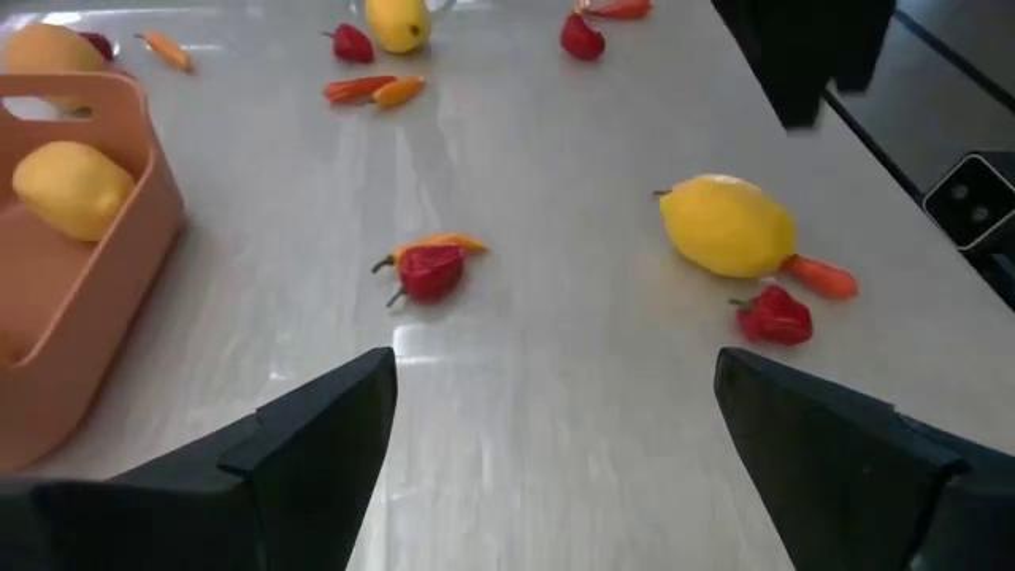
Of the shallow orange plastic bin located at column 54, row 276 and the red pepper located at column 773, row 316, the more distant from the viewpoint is the shallow orange plastic bin.
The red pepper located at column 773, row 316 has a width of 0.032 meters.
